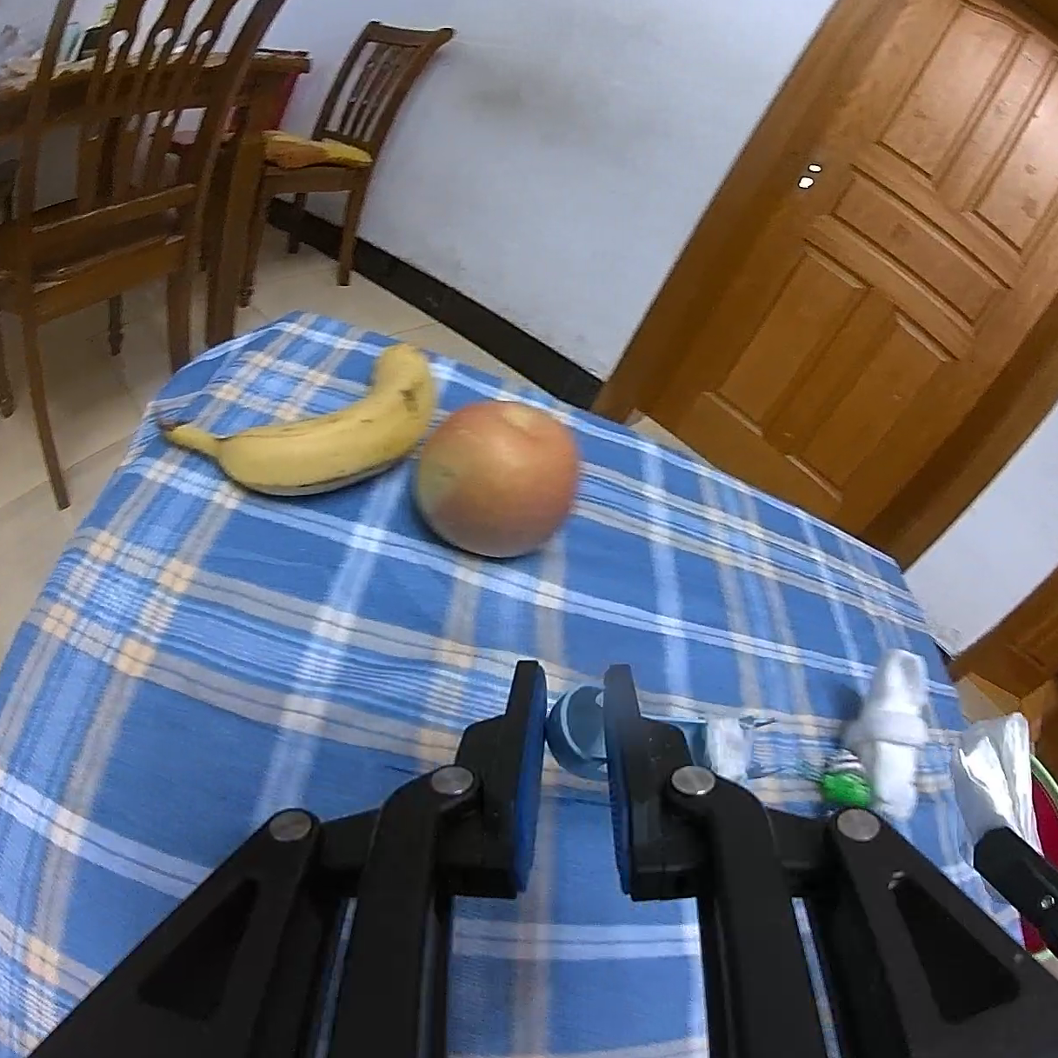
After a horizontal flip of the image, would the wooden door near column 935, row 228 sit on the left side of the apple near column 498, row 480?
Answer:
yes
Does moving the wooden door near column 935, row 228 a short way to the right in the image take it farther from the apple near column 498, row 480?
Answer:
yes
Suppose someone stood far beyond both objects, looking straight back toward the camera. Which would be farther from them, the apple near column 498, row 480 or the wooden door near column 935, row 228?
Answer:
the apple
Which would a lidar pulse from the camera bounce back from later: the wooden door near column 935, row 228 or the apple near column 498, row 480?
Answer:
the wooden door
